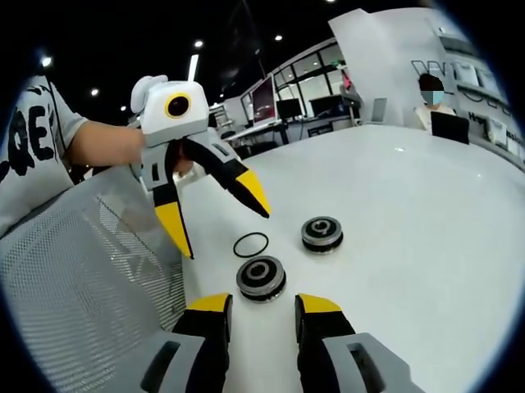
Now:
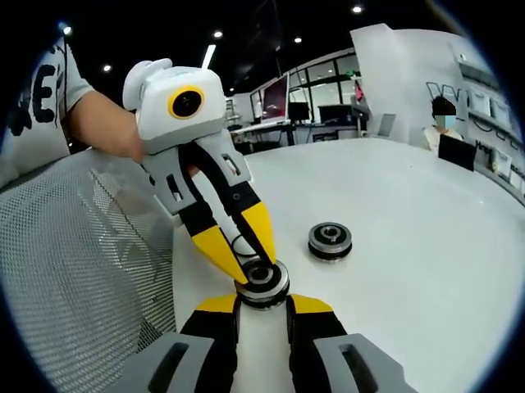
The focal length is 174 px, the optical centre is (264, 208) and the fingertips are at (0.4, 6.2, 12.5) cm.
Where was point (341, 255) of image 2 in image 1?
[334, 246]
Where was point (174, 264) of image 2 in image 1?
[183, 272]
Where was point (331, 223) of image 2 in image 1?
[322, 217]
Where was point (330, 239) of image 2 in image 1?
[321, 232]
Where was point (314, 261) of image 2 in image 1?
[308, 254]
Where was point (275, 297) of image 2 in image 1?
[273, 290]
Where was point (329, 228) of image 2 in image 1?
[319, 222]
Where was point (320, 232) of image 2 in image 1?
[311, 227]
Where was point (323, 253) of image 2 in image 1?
[315, 246]
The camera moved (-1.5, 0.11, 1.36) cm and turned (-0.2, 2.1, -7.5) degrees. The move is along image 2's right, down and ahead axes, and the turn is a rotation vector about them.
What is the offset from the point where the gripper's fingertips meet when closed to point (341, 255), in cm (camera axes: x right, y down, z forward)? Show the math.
Match in image 1: (334, 246)
Lens distortion: too large to triangulate
Estimated depth ≈ 13.9 cm
Right of the camera ≈ 6.9 cm
Down from the camera ≈ 4.2 cm
From the fingertips = (right, down, depth) - fingertips = (6.9, 4.2, 13.9) - (0.4, 6.2, 12.5) = (6.5, -2.0, 1.4) cm
Would the fingertips close on that exact spot? no
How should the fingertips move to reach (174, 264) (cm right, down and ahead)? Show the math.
Match in image 1: (183, 272)
Lens distortion: too large to triangulate
Estimated depth ≈ 16.7 cm
Right of the camera ≈ -10.0 cm
Down from the camera ≈ 6.2 cm
From the fingertips = (right, down, depth) - fingertips = (-10.0, 6.2, 16.7) - (0.4, 6.2, 12.5) = (-10.4, 0.0, 4.2) cm
Would the fingertips close on that exact spot? no
